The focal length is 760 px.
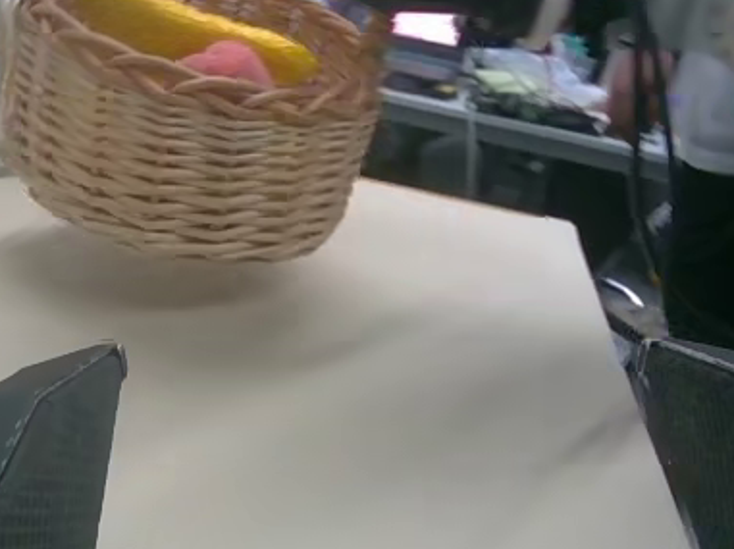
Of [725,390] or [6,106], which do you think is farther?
[6,106]

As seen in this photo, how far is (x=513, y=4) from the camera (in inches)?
15.34

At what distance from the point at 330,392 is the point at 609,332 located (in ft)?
0.782

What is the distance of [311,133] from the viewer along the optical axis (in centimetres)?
38.4

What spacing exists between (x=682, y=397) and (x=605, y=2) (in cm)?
35.1

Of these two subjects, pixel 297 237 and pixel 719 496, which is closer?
pixel 719 496

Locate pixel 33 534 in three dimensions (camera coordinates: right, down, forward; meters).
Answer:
(-0.030, 0.024, 0.066)

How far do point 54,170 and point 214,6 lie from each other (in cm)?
19.4

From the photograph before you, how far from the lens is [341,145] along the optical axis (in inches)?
15.96

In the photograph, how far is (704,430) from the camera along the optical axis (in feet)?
0.291

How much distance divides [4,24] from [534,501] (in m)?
0.351

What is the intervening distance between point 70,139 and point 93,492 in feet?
1.031

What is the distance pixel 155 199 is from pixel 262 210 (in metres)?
0.055

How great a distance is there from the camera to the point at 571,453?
374mm

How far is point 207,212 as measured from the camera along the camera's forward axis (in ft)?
1.239

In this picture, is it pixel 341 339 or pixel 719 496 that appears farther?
pixel 341 339

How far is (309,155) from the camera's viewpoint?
0.391m

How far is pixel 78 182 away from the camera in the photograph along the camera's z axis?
0.370 meters

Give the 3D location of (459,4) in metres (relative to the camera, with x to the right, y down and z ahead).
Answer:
(0.046, -0.136, 0.394)

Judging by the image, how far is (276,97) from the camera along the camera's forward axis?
36.5 cm

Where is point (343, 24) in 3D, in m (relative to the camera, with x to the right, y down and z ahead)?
(-0.015, -0.154, 0.476)
